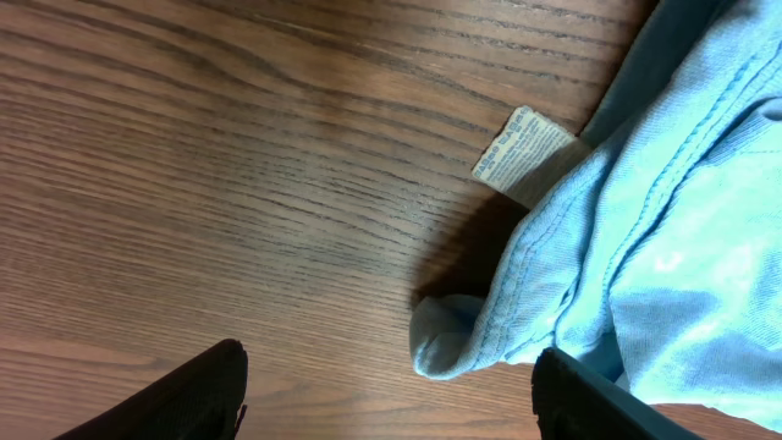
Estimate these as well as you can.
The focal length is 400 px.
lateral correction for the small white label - right
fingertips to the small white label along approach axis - 4.9 centimeters
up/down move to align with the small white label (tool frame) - up: 3.7 centimeters
